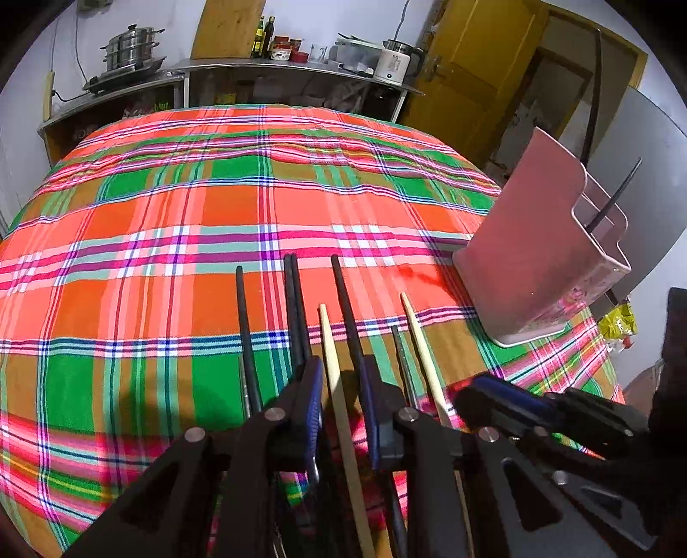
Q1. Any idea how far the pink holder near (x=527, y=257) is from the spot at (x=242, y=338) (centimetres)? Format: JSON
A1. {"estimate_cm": 18.4}

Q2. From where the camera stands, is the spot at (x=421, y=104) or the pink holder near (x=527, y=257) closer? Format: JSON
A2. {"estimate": "pink holder near (x=527, y=257)"}

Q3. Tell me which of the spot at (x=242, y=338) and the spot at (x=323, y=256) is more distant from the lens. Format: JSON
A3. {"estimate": "spot at (x=323, y=256)"}

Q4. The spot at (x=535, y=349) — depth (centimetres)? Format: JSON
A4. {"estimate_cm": 18.3}

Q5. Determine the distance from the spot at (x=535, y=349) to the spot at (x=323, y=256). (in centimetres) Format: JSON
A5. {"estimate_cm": 19.8}

